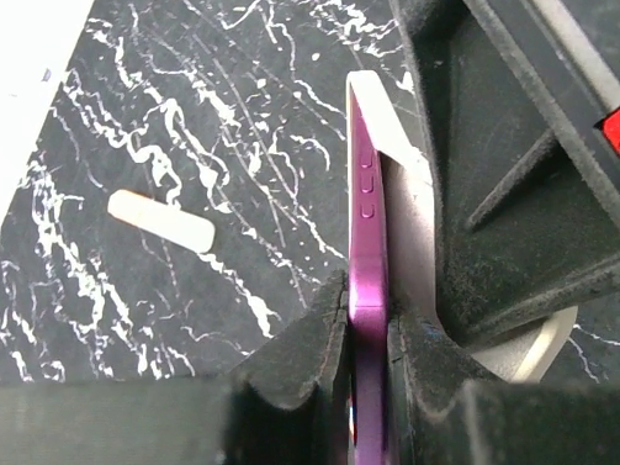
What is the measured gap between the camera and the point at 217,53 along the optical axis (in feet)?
1.319

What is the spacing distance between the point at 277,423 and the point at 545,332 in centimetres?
8.6

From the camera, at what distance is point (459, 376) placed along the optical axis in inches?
3.03

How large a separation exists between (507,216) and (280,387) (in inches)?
2.25

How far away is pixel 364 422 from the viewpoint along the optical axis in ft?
0.368

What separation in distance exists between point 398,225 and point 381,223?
0.68 inches

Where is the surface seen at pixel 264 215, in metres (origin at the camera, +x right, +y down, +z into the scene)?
(-0.029, -0.012, 0.360)

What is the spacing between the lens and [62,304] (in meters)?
0.525

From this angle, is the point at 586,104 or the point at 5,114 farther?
the point at 5,114

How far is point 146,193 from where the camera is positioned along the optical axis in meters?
0.449

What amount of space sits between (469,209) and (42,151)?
55.4 cm

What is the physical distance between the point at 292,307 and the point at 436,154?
0.239 metres

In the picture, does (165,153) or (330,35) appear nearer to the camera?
(330,35)

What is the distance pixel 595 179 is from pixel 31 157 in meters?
0.616

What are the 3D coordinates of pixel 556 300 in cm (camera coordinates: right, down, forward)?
(4.5, 1.2, 9.3)

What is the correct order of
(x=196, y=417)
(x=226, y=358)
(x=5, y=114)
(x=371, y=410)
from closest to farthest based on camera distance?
(x=196, y=417), (x=371, y=410), (x=226, y=358), (x=5, y=114)

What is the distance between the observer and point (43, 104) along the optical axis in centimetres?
57.4

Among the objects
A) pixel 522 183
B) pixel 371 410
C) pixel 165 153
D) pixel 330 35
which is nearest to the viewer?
pixel 522 183

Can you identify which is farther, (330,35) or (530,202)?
(330,35)

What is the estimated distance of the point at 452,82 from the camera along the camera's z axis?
0.105 metres

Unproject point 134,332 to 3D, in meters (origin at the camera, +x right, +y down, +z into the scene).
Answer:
(-0.137, 0.079, 0.447)

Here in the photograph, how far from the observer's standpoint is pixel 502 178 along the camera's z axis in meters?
0.099

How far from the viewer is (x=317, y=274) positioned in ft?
1.078
